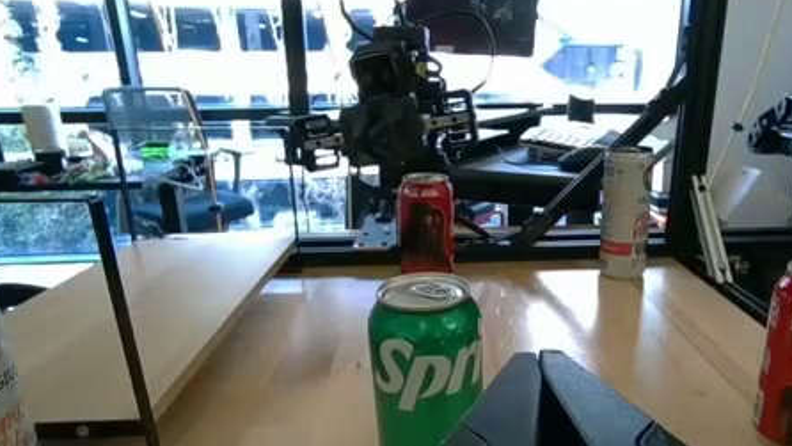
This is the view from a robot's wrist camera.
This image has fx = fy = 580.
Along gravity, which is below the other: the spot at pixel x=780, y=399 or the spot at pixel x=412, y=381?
the spot at pixel x=780, y=399
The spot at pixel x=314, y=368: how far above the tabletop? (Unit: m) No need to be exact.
~0.00 m
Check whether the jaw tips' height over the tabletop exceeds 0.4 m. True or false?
false
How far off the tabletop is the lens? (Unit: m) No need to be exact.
~0.24 m
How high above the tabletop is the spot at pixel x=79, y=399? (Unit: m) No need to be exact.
~0.04 m
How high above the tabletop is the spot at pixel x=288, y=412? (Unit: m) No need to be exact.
~0.00 m
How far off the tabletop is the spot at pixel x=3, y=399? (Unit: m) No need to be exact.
~0.09 m
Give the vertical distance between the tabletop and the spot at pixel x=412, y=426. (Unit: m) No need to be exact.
~0.06 m
